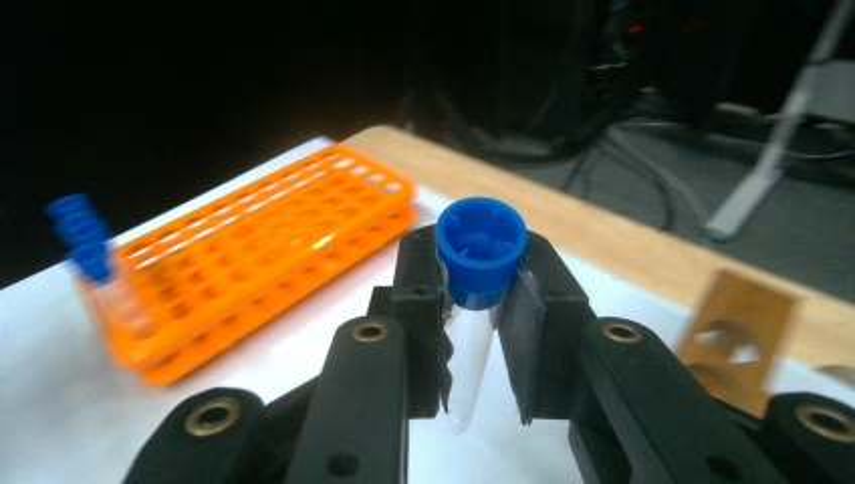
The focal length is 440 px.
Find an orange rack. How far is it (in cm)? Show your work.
Position in the image: (220, 267)
Edges: (105, 340), (381, 167)
Apparent span = √((381 − 105)² + (340 − 167)²) = 326 px
Physical span ≈ 23.8 cm
Distance = focal length × physical span ÷ apparent span = 440 × 23.8 ÷ 326 = 32.1 cm
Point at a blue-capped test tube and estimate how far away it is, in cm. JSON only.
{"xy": [482, 234], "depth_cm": 7.5}
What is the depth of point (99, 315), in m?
0.292
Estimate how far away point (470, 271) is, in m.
0.072
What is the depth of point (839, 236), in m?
1.214
